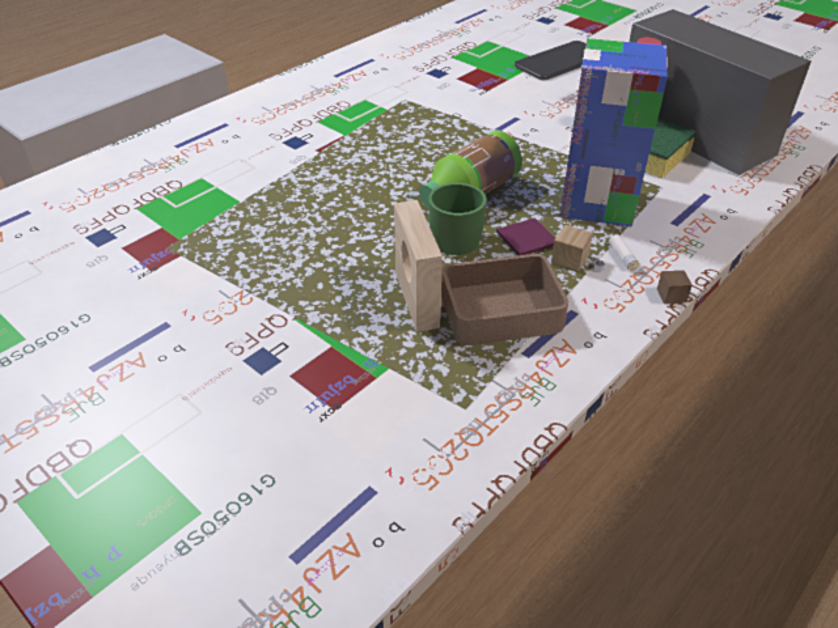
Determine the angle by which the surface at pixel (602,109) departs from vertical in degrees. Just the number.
0
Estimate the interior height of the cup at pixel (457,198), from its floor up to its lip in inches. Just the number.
2
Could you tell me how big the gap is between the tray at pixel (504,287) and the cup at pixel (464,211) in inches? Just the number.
2
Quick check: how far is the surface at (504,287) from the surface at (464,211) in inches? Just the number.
5
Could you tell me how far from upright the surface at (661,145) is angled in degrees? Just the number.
89
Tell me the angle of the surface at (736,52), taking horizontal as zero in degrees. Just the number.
0
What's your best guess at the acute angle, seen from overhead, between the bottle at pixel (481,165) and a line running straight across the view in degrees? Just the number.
45
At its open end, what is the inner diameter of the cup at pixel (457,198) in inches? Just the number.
2
